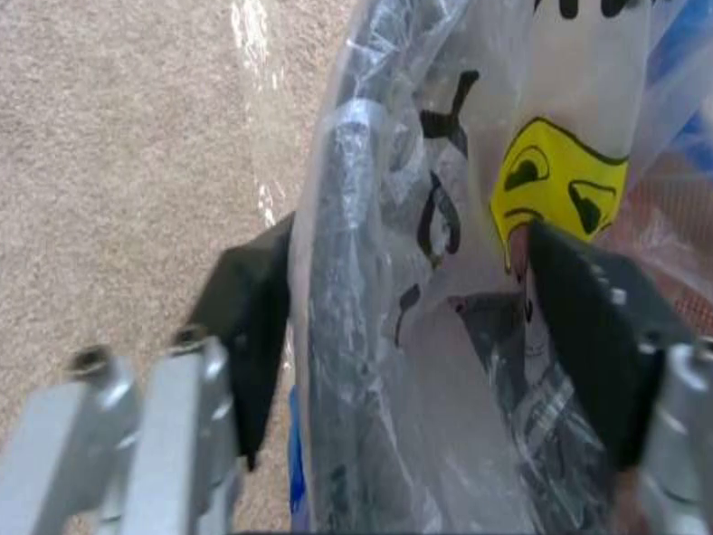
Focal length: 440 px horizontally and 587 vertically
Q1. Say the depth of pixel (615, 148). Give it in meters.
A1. 0.166 meters

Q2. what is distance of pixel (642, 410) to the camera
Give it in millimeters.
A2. 89 millimeters

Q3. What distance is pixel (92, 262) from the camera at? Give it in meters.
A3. 0.333 meters

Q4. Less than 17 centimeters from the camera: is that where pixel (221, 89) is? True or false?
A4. false

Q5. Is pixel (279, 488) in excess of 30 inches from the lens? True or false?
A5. false

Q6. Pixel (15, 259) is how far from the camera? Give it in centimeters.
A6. 32.9 centimeters

